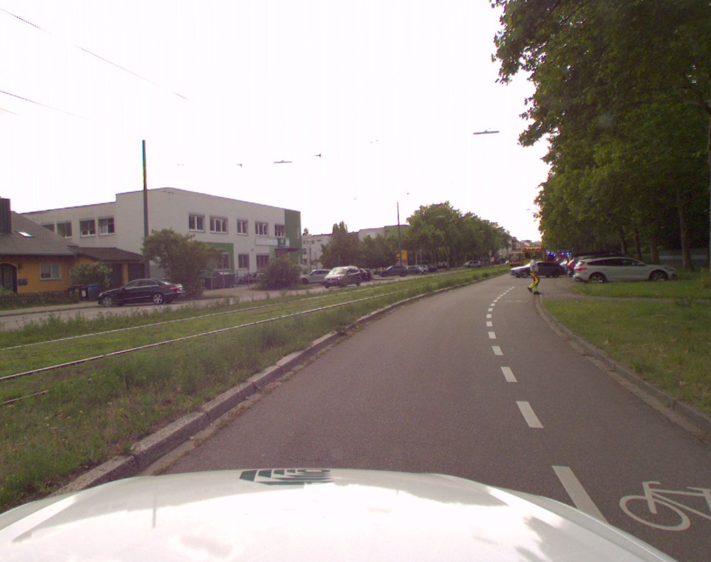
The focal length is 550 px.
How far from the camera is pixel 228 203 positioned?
57665 millimetres

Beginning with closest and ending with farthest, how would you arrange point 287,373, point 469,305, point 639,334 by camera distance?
1. point 287,373
2. point 639,334
3. point 469,305

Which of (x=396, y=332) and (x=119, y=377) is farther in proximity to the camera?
(x=396, y=332)

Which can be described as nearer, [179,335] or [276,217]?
[179,335]

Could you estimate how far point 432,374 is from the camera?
7775mm

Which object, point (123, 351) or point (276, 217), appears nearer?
point (123, 351)

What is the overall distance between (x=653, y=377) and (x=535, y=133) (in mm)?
12369

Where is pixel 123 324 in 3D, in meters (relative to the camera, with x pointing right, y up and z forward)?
(-6.75, -1.23, 15.18)

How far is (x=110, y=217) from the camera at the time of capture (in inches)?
1976

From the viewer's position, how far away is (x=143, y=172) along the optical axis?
123 ft

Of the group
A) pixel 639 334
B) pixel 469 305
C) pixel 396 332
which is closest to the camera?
pixel 639 334

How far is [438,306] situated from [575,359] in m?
10.1

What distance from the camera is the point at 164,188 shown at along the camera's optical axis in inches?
1897

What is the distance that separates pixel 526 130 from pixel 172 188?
37.6 m

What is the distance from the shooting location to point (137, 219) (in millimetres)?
49206

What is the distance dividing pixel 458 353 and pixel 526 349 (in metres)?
1.23

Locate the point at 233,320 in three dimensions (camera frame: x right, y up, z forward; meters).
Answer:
(-3.83, -1.16, 16.47)

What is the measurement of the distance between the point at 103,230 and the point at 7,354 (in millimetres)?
46135

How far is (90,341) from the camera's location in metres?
12.0

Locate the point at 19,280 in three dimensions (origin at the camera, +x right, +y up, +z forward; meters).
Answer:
(-24.01, 0.05, 36.18)

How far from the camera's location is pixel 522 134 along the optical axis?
18.3 metres

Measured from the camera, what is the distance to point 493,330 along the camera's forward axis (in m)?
12.3

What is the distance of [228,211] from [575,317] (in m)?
49.0
